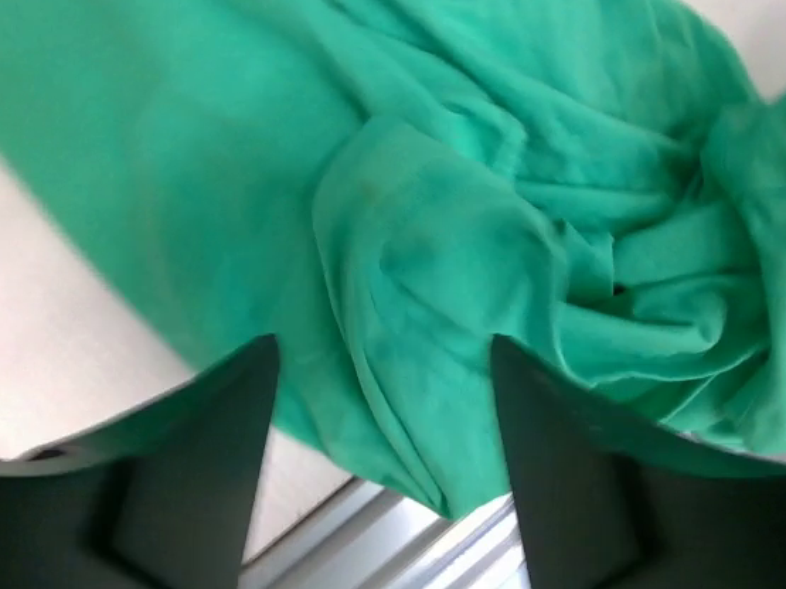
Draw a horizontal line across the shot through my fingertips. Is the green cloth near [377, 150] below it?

No.

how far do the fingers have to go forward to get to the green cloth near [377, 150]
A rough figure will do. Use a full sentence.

Ignoring sideways offset, the green cloth is ahead of the fingertips along the gripper's pointing direction by 7 centimetres.

